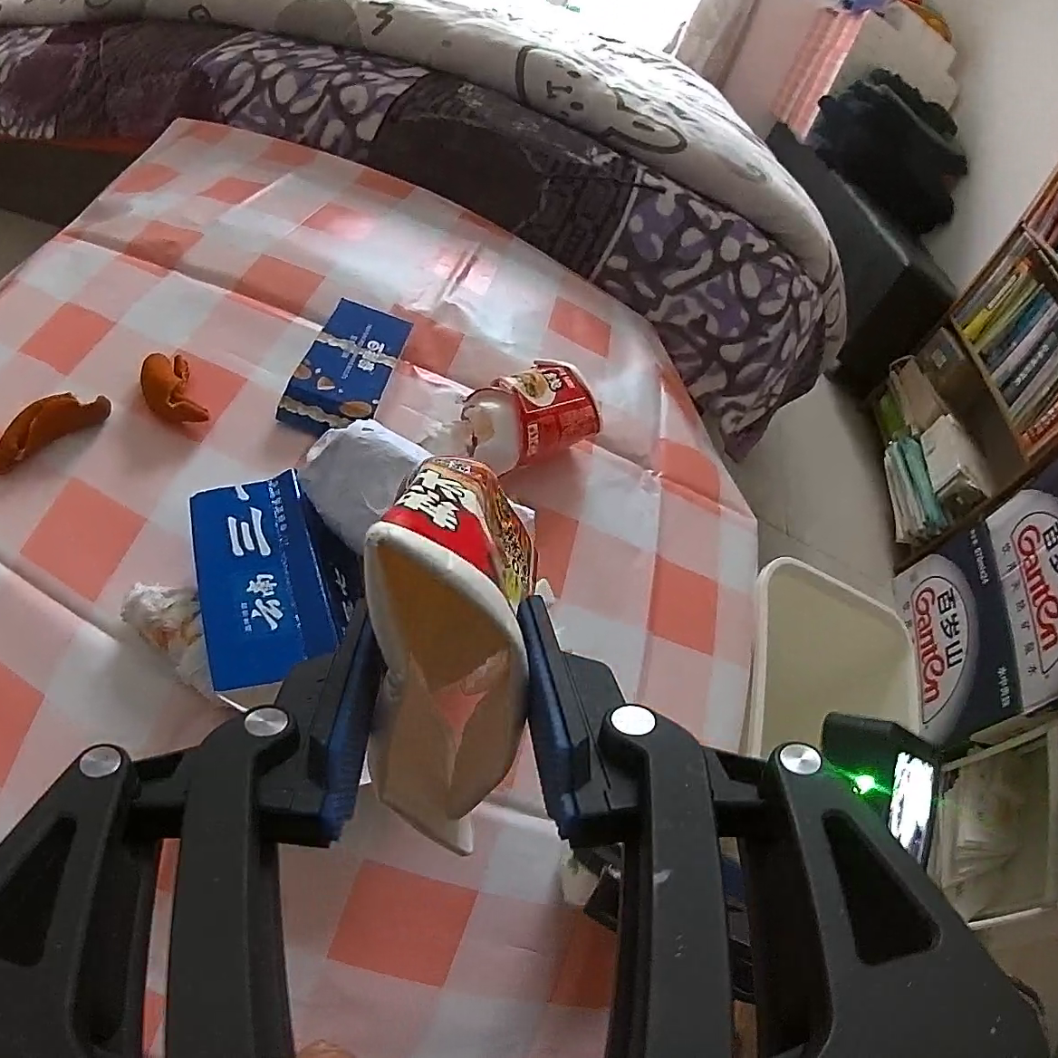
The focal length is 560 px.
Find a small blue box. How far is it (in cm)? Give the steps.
Location: (344, 370)
Edge pixels: (305, 354), (384, 390)
Apparent size = sqrt((384 - 305)^2 + (390 - 354)^2) = 87 px
Physical size: about 5.6 cm
Depth = focal length * physical size / apparent size = 560 * 5.6 / 87 = 36.0 cm
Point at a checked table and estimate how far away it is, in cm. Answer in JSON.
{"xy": [9, 588], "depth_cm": 22.6}
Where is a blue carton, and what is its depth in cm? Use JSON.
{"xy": [263, 579], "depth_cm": 23.4}
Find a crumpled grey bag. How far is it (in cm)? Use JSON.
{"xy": [353, 470], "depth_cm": 24.8}
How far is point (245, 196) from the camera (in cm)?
44.8
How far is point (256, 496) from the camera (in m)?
0.26
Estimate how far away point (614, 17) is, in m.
1.77
